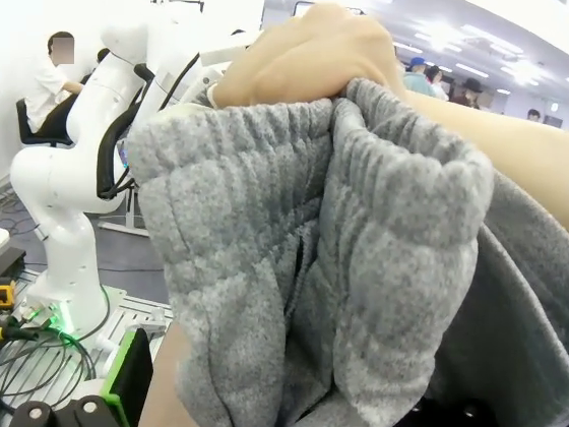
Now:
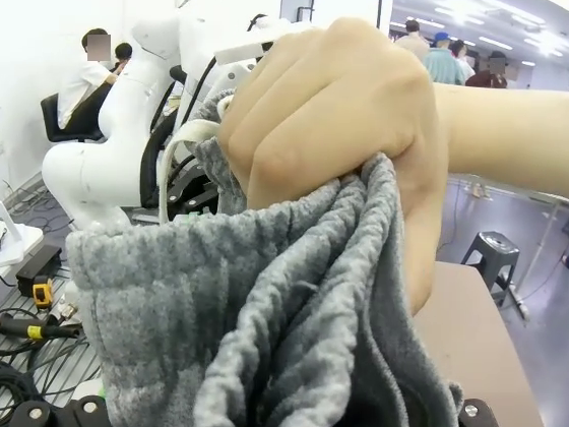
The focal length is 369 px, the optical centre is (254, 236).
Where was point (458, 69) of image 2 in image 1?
[432, 94]
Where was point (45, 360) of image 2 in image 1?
[4, 361]
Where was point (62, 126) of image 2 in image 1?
[34, 130]
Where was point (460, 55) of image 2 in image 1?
[435, 80]
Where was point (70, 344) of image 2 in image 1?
[30, 346]
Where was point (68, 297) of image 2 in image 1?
[30, 300]
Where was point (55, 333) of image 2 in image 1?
[15, 335]
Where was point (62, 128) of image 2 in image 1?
[34, 132]
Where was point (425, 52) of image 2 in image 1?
[400, 76]
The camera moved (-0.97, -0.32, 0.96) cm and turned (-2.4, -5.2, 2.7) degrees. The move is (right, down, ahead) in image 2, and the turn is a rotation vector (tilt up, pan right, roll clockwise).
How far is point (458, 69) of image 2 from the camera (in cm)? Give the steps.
In image 1: (432, 94)
Lens distortion: too large to triangulate
Depth ≈ 310.5 cm
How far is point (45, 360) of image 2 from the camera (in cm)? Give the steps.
In image 1: (4, 361)
Lens distortion: too large to triangulate
Depth ≈ 63.9 cm
